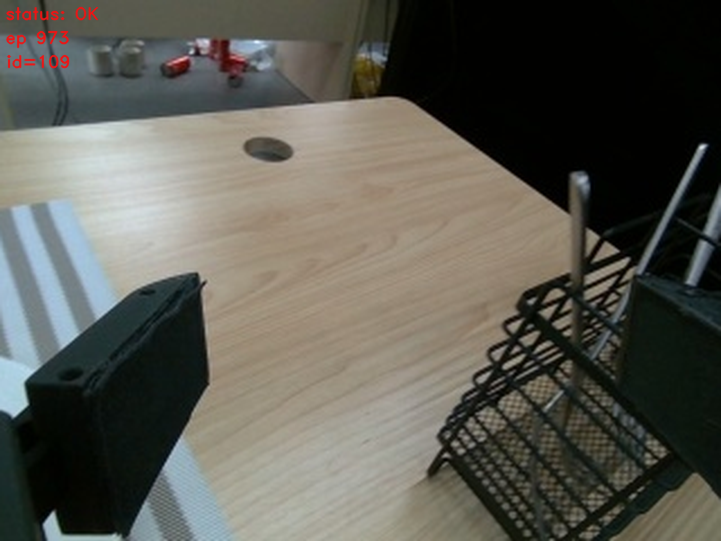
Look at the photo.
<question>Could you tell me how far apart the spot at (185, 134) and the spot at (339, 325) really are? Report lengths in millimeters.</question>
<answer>278 mm</answer>
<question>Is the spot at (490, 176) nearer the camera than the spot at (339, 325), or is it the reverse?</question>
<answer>the spot at (339, 325)</answer>
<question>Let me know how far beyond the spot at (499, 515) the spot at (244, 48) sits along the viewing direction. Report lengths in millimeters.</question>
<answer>2144 mm</answer>
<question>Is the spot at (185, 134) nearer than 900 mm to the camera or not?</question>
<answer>yes</answer>
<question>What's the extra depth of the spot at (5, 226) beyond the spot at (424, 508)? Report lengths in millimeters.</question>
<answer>90 mm</answer>
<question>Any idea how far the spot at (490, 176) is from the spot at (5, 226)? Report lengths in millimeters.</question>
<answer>448 mm</answer>
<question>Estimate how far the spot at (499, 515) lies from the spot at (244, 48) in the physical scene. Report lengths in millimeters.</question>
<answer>2545 mm</answer>
